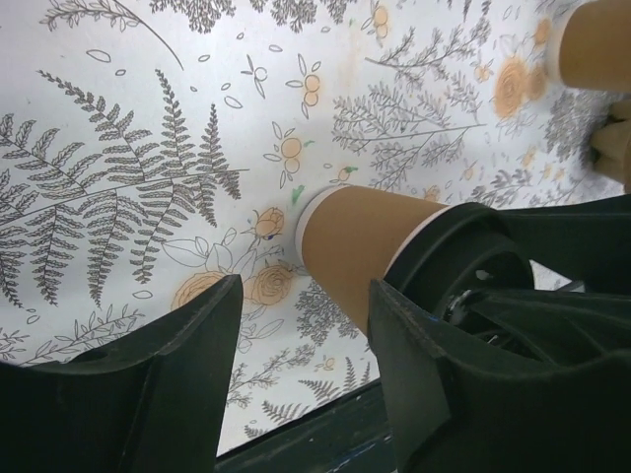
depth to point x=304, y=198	23.1 cm
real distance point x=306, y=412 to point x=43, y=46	26.9 cm
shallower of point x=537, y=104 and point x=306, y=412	point x=306, y=412
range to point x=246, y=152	20.2 cm
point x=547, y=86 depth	34.4 cm
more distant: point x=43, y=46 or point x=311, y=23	point x=311, y=23
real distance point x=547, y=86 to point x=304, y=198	27.1 cm
